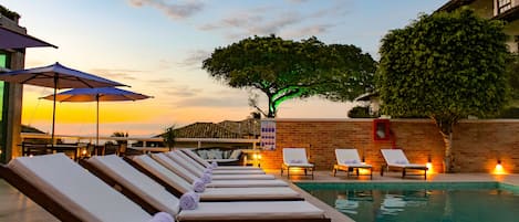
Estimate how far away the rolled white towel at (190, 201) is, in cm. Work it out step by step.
Edges: (179, 200), (199, 200)
Actual size ≈ 17.8 cm
Size in pixels = 199 - 179 = 20 px
Focal length ≈ 480 px
Depth = focal length * actual size / size in pixels = 480 * 17.8 / 20 = 427.2 cm
